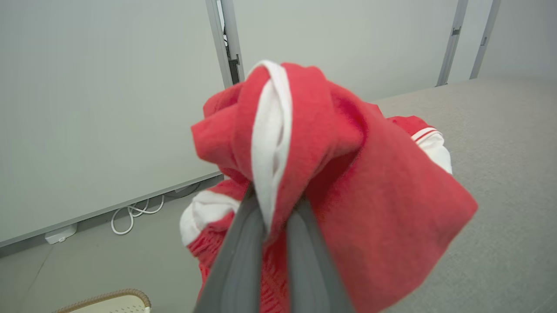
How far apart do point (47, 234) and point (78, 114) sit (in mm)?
491

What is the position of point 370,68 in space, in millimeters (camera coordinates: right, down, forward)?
(407, -372, 905)

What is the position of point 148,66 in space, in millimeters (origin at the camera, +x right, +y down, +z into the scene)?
(-376, -261, 612)

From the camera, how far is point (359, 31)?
803mm

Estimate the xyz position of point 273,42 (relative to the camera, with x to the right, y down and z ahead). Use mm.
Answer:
(-10, -382, 715)

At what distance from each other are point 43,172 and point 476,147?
1.11m

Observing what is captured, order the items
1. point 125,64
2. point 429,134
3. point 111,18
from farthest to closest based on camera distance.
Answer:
1. point 125,64
2. point 111,18
3. point 429,134

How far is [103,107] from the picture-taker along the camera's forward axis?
0.61 meters

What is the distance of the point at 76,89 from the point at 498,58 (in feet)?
5.26

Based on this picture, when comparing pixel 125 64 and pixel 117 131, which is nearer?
pixel 125 64

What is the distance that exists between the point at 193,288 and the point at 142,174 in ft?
1.42

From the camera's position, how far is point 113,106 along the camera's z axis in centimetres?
62.3

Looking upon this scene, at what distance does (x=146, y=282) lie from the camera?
23.54 inches

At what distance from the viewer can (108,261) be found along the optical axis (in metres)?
0.66

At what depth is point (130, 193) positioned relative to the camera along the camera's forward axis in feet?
2.52

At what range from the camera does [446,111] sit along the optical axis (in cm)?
48.2

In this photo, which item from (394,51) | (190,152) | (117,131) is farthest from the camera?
(394,51)

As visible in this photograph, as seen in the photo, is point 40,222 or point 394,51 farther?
point 394,51

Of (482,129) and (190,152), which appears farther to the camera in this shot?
(190,152)

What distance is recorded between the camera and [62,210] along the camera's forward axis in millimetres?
698

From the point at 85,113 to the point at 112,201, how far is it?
333 millimetres

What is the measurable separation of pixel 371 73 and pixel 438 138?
672 millimetres

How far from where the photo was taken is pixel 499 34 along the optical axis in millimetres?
857
